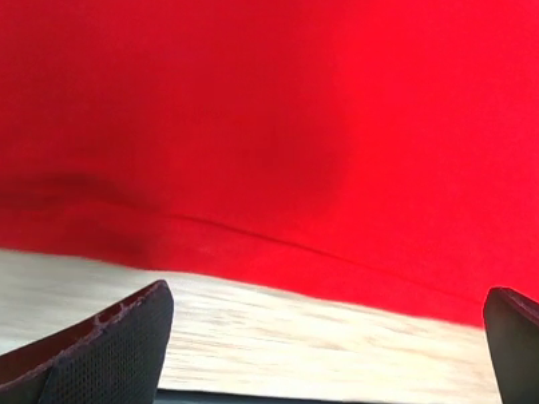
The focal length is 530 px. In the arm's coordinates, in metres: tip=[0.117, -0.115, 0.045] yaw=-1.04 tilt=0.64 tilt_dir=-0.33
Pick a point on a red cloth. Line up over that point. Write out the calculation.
Red cloth: pixel (409, 113)
Going straight down, the gripper lands at: (277, 244)
Error right in the image ≈ 0.050 m
Error up in the image ≈ 0.040 m
Image right, in the arm's axes = (cos(yaw), sin(yaw)) = (cos(-1.04), sin(-1.04)) = (0.506, -0.862)
Image up, in the arm's axes = (-sin(yaw), cos(yaw)) = (0.862, 0.506)
Move = error right × image right + error up × image up = 0.050 × (0.506, -0.862) + 0.040 × (0.862, 0.506) = (0.060, -0.023) m
Target = tip + move = (0.117, -0.115) + (0.060, -0.023) = (0.177, -0.138) m
Distance to move = √(0.060² + (-0.023)²) = 0.064 m
Lined up before the move (within 0.02 m)? 0.064 ≥ 0.02, so no
